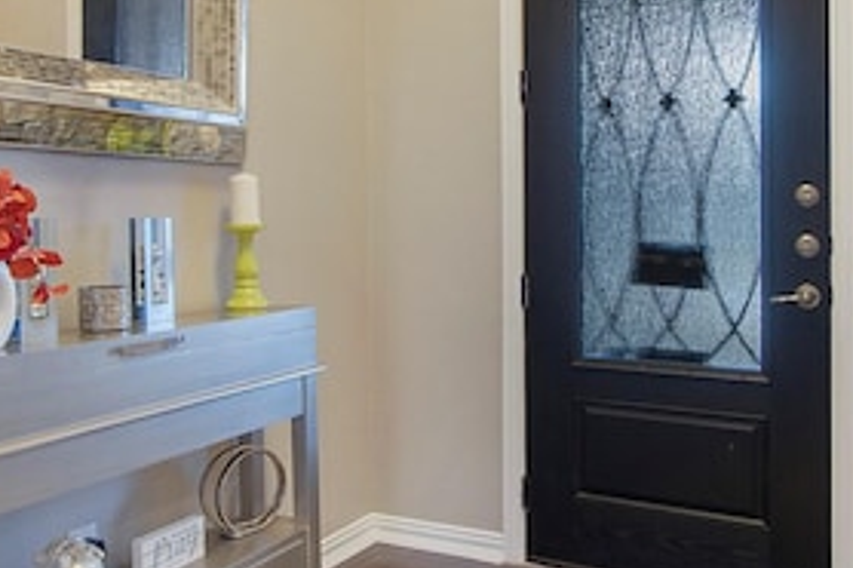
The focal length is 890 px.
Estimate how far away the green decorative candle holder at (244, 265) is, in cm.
232.5
